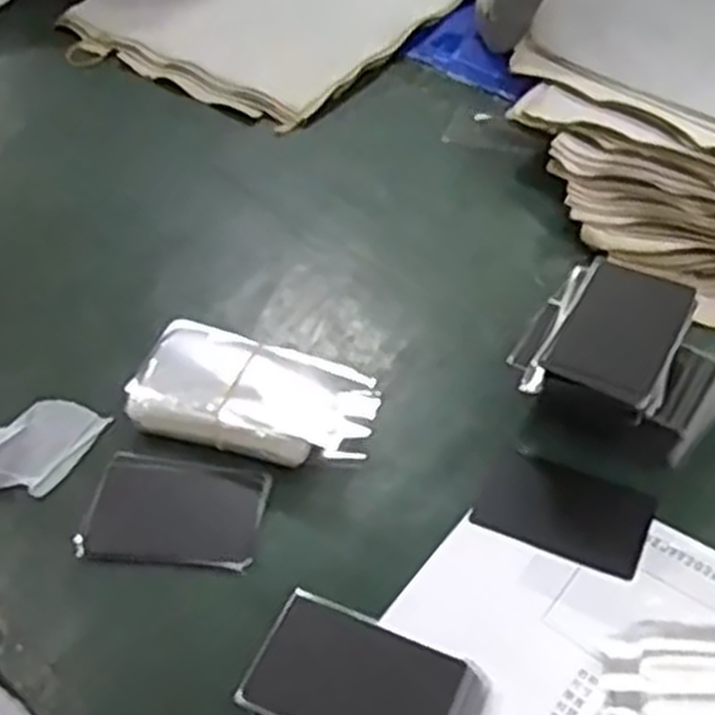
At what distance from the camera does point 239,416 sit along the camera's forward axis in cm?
51.5

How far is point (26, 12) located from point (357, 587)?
0.699m

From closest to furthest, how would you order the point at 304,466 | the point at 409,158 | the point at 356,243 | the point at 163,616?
the point at 163,616
the point at 304,466
the point at 356,243
the point at 409,158

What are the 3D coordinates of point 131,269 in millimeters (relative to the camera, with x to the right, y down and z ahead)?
(-146, -57, 629)

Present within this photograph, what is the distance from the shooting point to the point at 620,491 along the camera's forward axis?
50.0 centimetres

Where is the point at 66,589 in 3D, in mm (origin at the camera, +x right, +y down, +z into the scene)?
(-142, 113, 476)

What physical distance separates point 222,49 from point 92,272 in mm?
272

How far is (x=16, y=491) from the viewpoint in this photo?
51.3cm

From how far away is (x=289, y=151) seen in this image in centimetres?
71.6

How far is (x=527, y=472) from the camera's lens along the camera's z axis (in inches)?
20.06

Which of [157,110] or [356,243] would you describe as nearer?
[356,243]

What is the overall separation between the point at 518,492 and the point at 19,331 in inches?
12.64

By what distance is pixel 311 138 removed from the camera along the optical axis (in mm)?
730

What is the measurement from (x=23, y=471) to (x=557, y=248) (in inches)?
14.14

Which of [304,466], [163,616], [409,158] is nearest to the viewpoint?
[163,616]

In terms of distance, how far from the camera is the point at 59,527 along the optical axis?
49.7cm

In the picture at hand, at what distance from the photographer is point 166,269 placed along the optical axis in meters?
0.630

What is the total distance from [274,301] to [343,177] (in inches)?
5.32

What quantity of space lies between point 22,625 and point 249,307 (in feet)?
0.720

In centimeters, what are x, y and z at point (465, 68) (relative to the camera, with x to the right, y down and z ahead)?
(8.8, -23.6, 79.1)

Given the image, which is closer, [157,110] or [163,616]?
[163,616]

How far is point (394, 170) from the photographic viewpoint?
0.688m

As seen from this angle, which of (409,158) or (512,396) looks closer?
(512,396)
